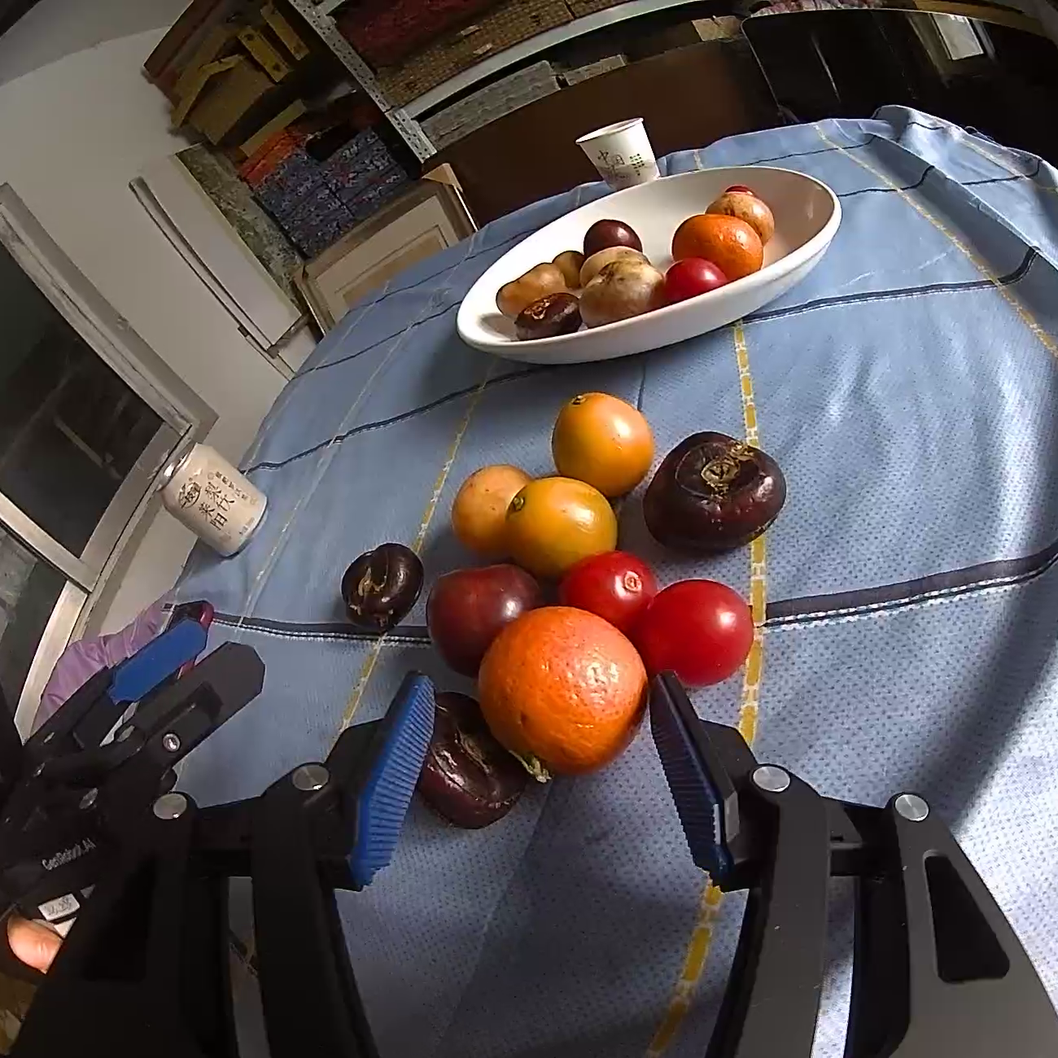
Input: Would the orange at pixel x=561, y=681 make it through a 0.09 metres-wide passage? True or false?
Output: True.
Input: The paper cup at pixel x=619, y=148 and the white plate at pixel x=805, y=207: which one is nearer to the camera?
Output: white plate
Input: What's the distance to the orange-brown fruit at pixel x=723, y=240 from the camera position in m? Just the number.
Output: 0.197
